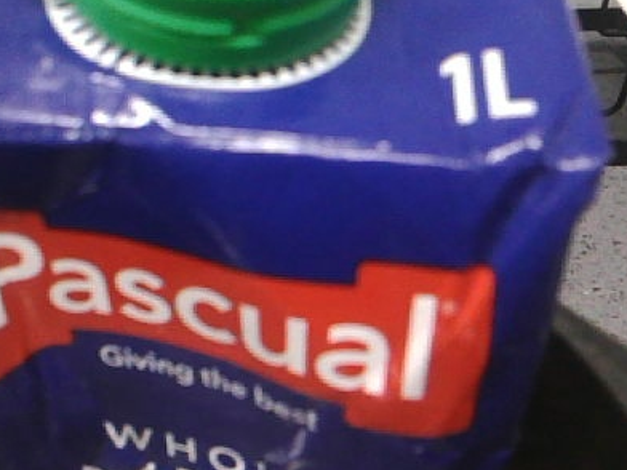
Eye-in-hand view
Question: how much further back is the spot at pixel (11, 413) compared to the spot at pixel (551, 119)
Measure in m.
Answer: 0.024m

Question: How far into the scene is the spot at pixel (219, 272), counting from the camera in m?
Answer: 0.068m

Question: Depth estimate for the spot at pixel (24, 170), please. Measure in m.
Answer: 0.060m

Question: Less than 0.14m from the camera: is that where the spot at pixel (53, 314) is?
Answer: yes

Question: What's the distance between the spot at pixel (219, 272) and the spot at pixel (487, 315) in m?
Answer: 0.023m

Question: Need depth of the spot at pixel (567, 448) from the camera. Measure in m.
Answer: 0.075m

